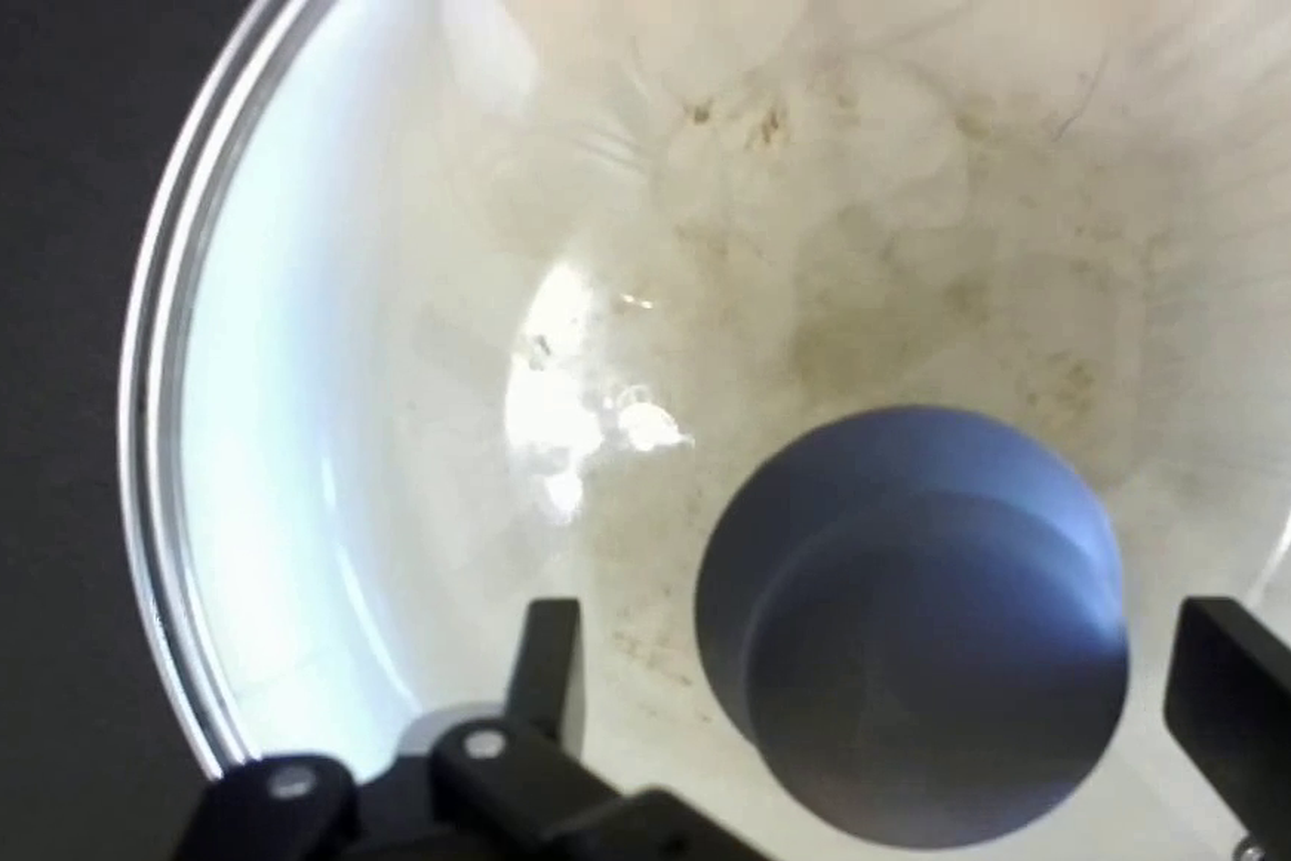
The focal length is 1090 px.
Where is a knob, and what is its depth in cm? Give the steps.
Position in the image: (915, 636)
Endpoints: (889, 409), (933, 849)
Size in the image = sqrt((933 - 889)**2 + (849 - 409)**2) = 442 px
True size ~ 6.4 cm
Depth = focal length * true size / size in the image = 1090 * 6.4 / 442 = 15.8 cm
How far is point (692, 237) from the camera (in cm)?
24.9
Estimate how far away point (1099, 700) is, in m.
0.146
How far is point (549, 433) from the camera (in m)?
0.268
